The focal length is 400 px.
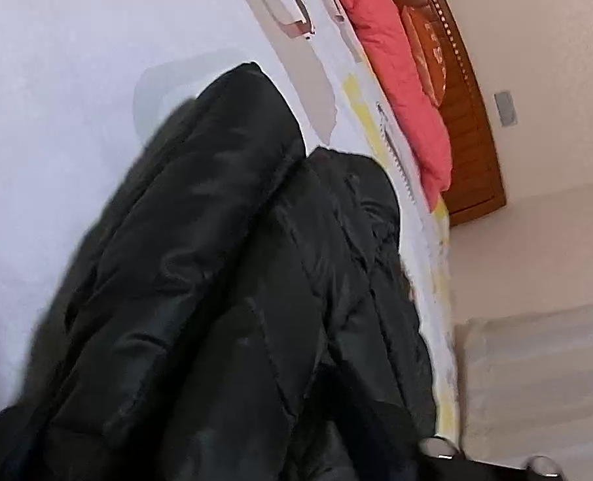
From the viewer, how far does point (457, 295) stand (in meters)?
1.49

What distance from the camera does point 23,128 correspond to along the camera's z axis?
3.70 inches

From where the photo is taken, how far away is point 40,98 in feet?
0.33

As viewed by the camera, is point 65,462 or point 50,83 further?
point 50,83

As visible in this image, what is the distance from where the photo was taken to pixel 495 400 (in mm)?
1024

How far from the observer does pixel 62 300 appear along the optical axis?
0.10m

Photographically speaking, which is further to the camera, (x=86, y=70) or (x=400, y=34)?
(x=400, y=34)

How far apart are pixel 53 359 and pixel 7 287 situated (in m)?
0.02

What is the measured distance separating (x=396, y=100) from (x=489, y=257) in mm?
825

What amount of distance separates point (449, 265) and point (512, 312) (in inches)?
16.48

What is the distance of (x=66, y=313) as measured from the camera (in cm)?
9.7

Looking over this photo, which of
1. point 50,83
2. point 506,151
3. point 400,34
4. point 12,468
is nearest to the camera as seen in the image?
point 12,468

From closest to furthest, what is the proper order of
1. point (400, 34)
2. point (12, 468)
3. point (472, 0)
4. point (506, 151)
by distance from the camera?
point (12, 468), point (400, 34), point (472, 0), point (506, 151)

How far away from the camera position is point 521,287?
136.4cm

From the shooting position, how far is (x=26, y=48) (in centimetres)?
9.8

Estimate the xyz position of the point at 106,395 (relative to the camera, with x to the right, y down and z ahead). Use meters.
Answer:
(-0.038, 0.032, 0.072)

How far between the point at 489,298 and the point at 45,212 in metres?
1.54

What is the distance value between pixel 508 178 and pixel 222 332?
2024 mm

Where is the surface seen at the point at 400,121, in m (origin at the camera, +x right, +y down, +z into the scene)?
(0.329, -0.364, 1.184)

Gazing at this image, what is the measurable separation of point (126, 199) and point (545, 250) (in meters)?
1.72

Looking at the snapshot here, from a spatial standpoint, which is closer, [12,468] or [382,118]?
[12,468]

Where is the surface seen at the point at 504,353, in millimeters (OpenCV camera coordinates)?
(677, 332, 1125)

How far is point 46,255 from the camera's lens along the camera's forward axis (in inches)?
3.73
